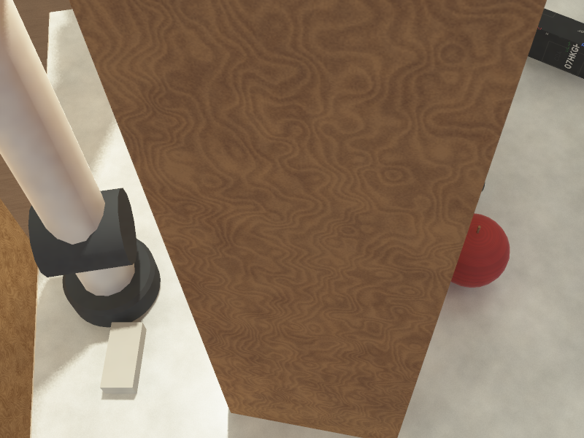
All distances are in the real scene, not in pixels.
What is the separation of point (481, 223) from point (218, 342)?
0.30 metres

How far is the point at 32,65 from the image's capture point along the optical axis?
444 millimetres

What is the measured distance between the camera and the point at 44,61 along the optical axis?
201.0 cm

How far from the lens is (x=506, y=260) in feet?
2.14

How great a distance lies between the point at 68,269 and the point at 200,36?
0.41 metres

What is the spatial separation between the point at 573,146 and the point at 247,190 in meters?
0.59

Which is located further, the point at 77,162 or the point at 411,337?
the point at 77,162

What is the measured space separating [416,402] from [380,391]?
144 millimetres

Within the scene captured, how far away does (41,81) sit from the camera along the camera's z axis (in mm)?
458

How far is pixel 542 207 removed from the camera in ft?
2.42

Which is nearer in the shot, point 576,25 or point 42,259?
point 42,259

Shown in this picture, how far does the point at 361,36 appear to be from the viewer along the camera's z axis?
22.0cm

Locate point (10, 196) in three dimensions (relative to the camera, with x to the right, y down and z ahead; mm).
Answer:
(-726, -57, 1748)

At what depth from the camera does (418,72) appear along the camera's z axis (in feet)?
0.75

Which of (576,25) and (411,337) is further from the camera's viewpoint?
(576,25)

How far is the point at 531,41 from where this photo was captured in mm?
208

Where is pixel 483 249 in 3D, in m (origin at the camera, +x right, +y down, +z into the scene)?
(0.181, 0.029, 0.639)
